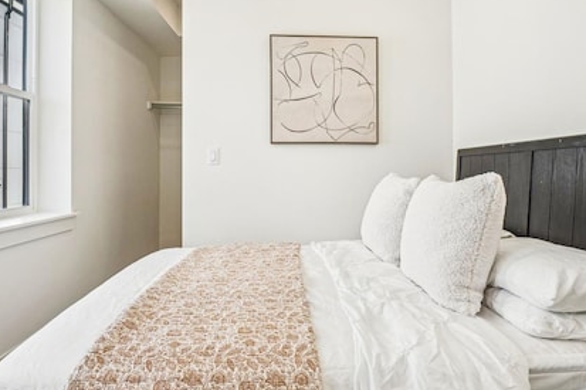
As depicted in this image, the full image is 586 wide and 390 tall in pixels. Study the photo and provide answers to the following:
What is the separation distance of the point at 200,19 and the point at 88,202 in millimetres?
1522

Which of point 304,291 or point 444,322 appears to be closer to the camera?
point 444,322

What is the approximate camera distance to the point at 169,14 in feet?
10.1

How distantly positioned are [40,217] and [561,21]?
2860mm

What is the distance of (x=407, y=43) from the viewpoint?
251cm

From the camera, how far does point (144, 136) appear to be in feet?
11.9

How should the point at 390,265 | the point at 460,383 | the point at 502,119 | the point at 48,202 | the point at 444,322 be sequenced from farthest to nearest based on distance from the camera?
the point at 48,202 > the point at 502,119 > the point at 390,265 > the point at 444,322 > the point at 460,383

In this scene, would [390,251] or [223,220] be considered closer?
[390,251]

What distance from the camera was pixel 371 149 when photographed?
2.55 metres

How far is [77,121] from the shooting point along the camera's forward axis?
247 cm

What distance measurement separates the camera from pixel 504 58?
1.90m

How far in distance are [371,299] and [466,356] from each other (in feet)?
1.22

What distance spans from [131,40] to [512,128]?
3.15 metres

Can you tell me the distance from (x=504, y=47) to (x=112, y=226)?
3052 millimetres

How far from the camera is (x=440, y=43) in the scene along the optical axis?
8.25 ft

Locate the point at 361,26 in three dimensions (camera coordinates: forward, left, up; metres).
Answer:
(2.48, -0.48, 1.19)

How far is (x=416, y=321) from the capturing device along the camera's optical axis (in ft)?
3.48

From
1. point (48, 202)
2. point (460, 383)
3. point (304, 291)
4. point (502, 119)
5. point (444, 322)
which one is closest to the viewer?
point (460, 383)

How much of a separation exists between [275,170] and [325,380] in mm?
1776

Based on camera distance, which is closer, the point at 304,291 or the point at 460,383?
the point at 460,383

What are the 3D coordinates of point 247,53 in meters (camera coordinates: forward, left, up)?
(2.46, 0.31, 0.98)

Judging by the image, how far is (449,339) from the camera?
0.97 metres

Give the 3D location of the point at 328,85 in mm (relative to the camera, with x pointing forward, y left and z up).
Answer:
(2462, -248, 759)
